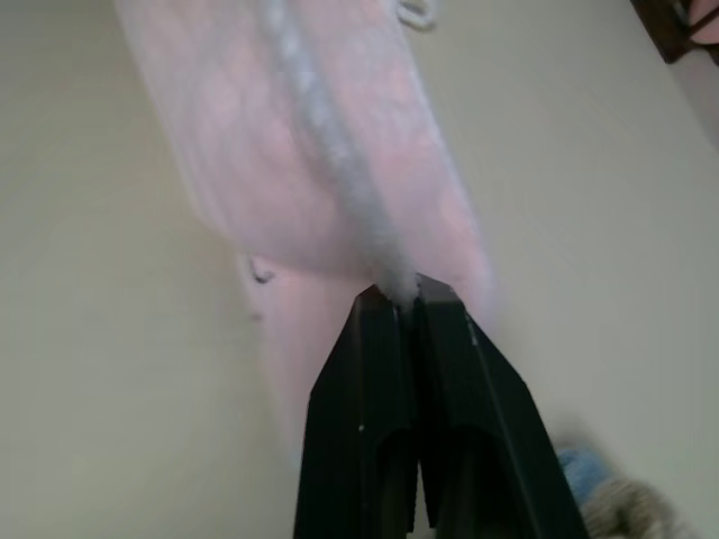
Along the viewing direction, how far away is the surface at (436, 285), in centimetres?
Its depth is about 8.0 centimetres.
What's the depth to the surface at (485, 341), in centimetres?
Its depth is about 7.0 centimetres.
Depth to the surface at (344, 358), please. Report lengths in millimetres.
That's 70 millimetres.
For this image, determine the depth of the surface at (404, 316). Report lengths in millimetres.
It's about 79 millimetres away.
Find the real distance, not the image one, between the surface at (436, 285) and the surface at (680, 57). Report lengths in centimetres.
Estimated: 54.5 centimetres.
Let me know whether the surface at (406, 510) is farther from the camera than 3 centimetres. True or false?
true
